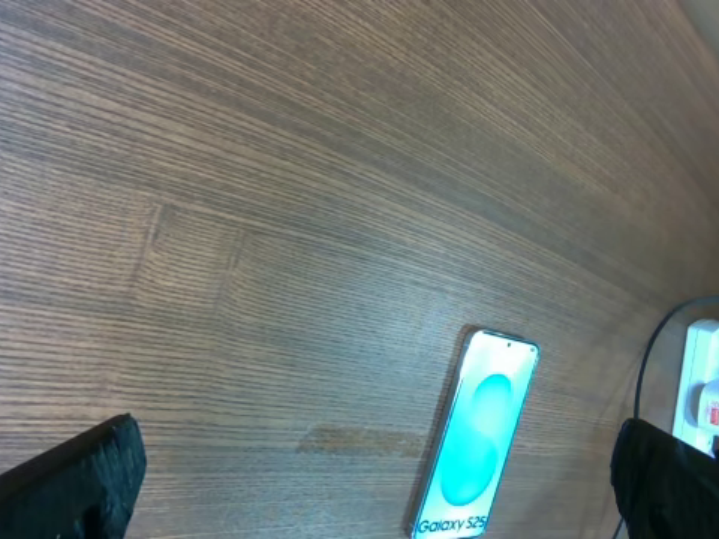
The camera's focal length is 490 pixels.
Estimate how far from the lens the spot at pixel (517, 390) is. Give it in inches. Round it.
Approx. 13 in.
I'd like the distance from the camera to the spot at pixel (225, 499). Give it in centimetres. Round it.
Approx. 24 cm.
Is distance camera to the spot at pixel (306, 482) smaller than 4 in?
No.
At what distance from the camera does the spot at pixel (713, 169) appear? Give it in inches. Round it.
Approx. 18 in.
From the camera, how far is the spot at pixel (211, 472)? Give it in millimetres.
Approx. 236 mm.
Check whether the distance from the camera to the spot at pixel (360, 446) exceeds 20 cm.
Yes.
